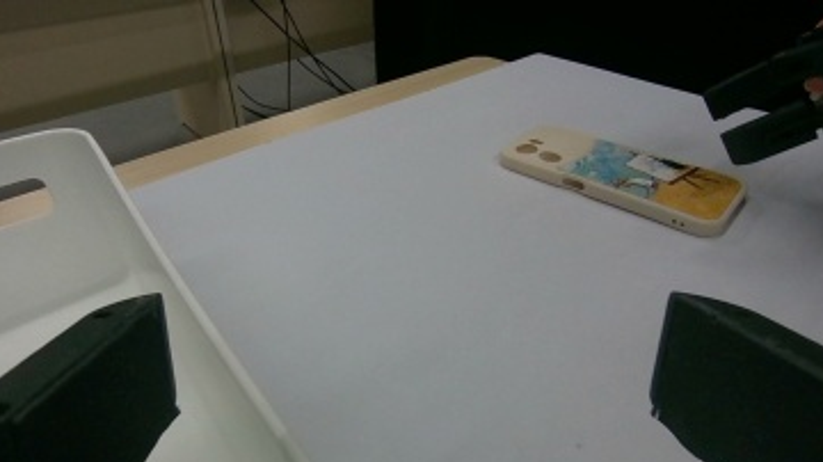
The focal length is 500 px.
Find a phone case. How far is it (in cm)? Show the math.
Pixel: (677, 193)
Endpoints: (516, 140), (735, 213)
Size in pixels = sqrt((735 - 516)**2 + (213 - 140)**2) = 231 px
True size ~ 16.6 cm
Distance = focal length * true size / size in pixels = 500 * 16.6 / 231 = 35.9 cm
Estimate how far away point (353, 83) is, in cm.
240.9
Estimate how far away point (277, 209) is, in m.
0.368
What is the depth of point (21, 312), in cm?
27.9
